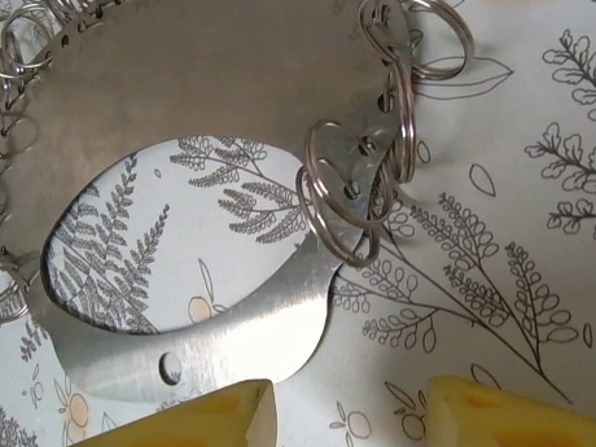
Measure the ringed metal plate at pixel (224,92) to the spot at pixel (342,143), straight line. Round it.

4 centimetres.

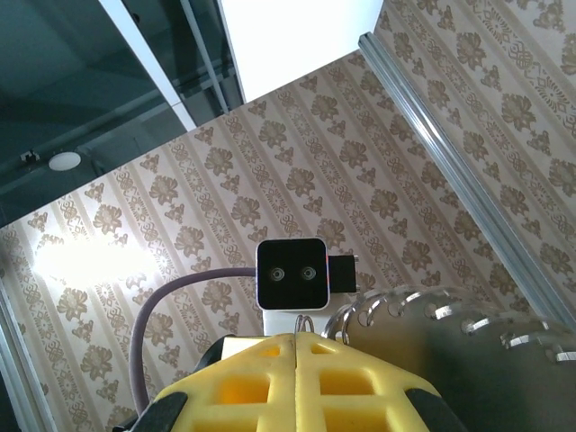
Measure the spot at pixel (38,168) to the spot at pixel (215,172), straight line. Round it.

287 centimetres.

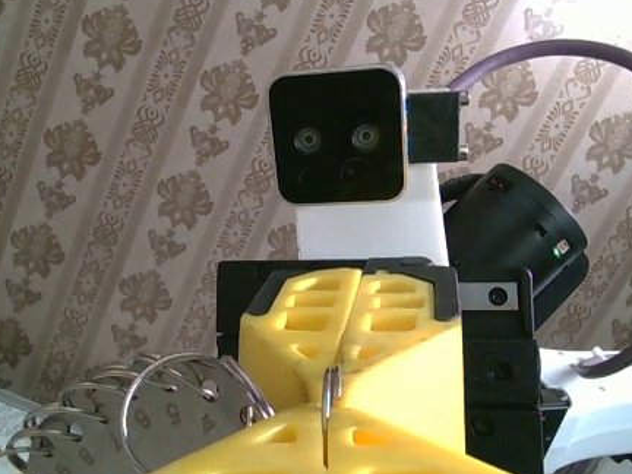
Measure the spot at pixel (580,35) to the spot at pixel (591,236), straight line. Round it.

23 centimetres.

